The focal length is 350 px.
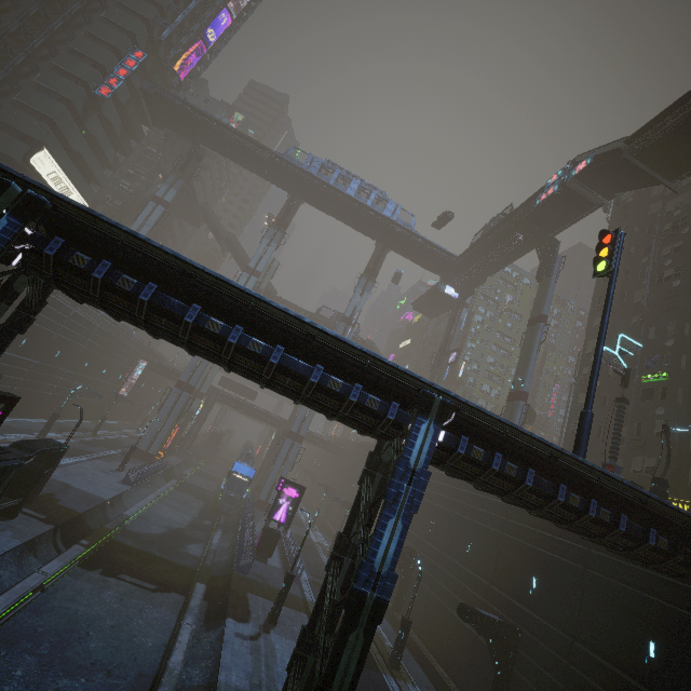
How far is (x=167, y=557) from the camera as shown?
2308 centimetres

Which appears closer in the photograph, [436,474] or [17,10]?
[436,474]

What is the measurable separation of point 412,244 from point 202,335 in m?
45.5

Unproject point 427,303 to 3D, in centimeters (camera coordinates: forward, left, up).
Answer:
(6431, -1517, 774)

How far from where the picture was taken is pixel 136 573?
1959 cm

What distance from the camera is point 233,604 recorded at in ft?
61.3

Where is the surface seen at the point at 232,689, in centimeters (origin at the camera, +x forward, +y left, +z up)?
(1282, 419, -1276)

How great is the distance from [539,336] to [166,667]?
124ft

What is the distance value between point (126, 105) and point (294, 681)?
60318mm

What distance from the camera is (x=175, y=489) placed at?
3969 centimetres

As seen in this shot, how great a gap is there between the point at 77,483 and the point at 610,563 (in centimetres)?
3360

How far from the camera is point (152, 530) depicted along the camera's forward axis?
26172mm

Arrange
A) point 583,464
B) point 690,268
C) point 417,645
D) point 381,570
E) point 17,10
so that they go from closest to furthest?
point 381,570
point 583,464
point 417,645
point 690,268
point 17,10

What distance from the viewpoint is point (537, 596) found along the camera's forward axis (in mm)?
18859

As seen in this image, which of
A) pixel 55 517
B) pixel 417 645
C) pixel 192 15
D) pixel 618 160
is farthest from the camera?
pixel 192 15

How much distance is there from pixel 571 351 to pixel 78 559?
85403mm

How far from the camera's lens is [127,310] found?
1015 centimetres

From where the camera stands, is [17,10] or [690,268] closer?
[690,268]

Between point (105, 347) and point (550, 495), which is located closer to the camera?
point (550, 495)

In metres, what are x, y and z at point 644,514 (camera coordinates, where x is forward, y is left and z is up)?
(12.28, -10.61, -6.01)

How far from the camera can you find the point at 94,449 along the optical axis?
36562 mm

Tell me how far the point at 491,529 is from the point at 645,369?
64.8ft

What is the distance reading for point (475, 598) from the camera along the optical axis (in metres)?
22.3
